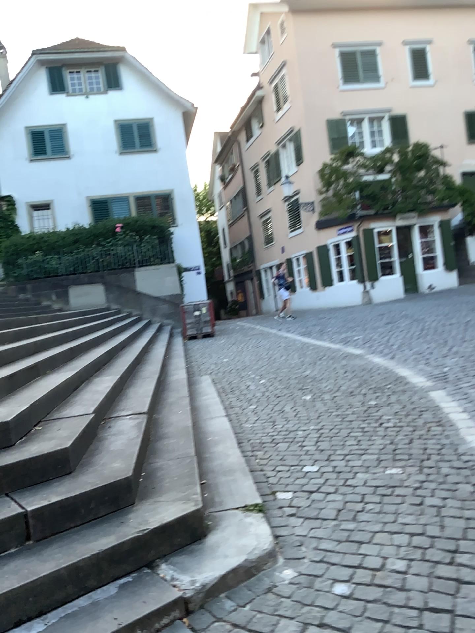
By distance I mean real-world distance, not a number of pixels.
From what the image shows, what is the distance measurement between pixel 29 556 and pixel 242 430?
2441 millimetres

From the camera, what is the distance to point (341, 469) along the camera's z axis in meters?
3.31

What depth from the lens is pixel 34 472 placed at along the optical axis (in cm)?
266

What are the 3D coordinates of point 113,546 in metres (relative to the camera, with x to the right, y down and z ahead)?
(-0.51, 0.99, 2.20)

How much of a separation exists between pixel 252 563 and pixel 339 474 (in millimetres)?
1144

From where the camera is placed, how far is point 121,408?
4047 mm

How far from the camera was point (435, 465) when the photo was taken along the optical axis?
323 centimetres

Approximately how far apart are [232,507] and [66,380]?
2144 millimetres

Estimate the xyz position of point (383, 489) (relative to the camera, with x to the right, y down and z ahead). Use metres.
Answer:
(0.82, 1.01, 2.95)

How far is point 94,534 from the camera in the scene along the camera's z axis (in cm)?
230

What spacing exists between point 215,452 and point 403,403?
188 centimetres

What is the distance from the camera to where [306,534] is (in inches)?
99.7

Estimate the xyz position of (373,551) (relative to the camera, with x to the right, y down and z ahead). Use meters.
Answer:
(0.61, 1.07, 2.32)

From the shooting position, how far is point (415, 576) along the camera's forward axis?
2.12 metres

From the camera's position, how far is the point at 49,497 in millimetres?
2389

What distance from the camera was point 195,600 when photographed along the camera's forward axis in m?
2.05
